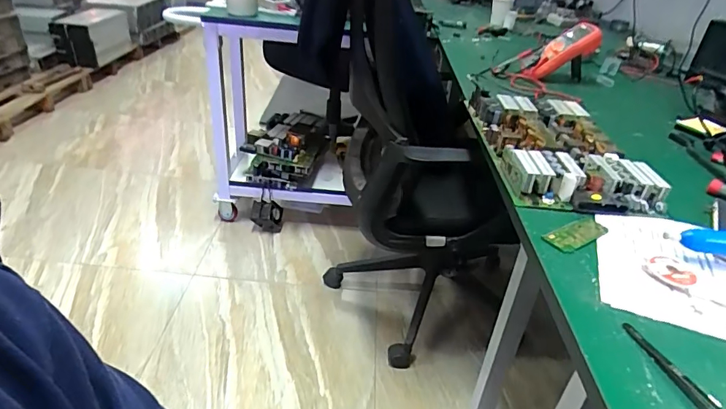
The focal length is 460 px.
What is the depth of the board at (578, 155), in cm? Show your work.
Endpoints: (472, 96), (664, 214)
Physical size ≈ 35.2 cm
Size in the image = √((664 − 472)² + (214 − 96)²) = 225 px
Distance from the camera = focal length × physical size / size in the image = 460 × 35.2 / 225 = 72.0 cm
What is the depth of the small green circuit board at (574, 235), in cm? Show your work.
Endpoints: (541, 237), (607, 229)
Physical size ≈ 7.7 cm
Size in the image = √((607 − 541)² + (237 − 229)²) = 66 px
Distance from the camera = focal length × physical size / size in the image = 460 × 7.7 / 66 = 53.7 cm
